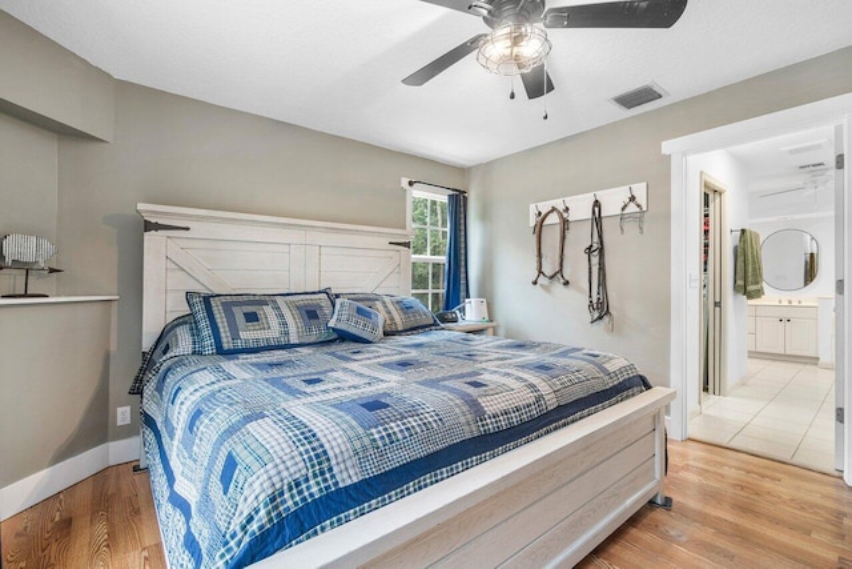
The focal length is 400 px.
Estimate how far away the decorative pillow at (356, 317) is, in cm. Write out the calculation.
Endpoints: (331, 316), (383, 332)
Real size ≈ 34.8 cm
Size in the image = sqrt((383 - 331)^2 + (332 - 316)^2) = 54 px
Depth = focal length * real size / size in the image = 400 * 34.8 / 54 = 257.8 cm
